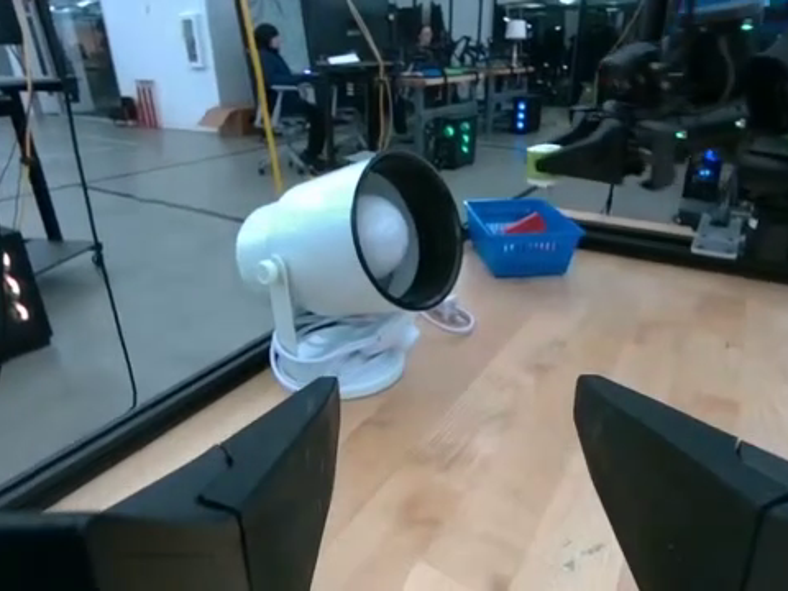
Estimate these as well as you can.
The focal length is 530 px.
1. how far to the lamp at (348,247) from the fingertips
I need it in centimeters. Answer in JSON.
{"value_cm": 22.2}
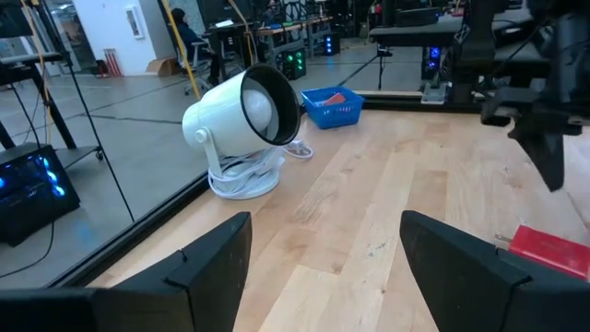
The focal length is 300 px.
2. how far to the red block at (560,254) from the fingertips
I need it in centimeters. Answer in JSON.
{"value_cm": 27.9}
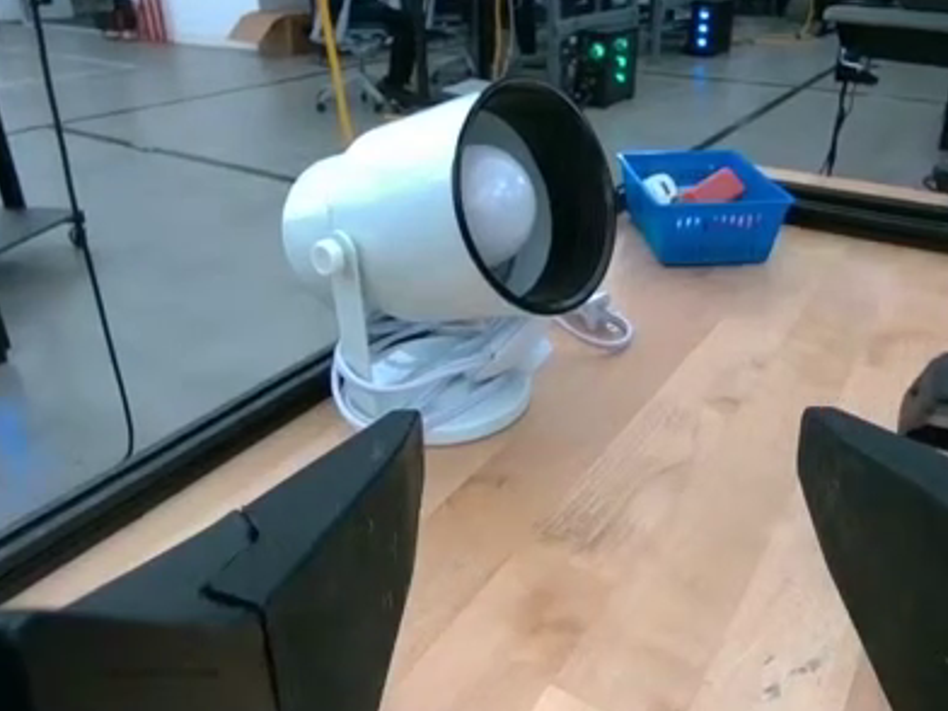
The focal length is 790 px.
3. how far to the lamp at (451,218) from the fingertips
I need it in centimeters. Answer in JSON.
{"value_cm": 22.1}
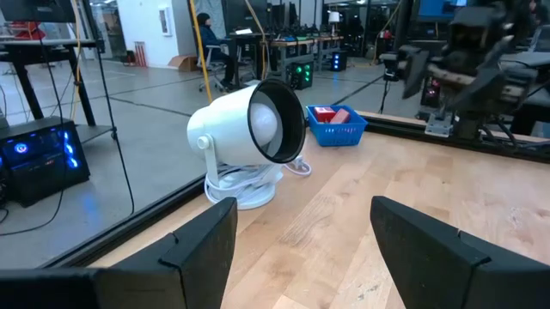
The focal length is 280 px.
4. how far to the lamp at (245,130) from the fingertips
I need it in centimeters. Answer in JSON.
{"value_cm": 22.5}
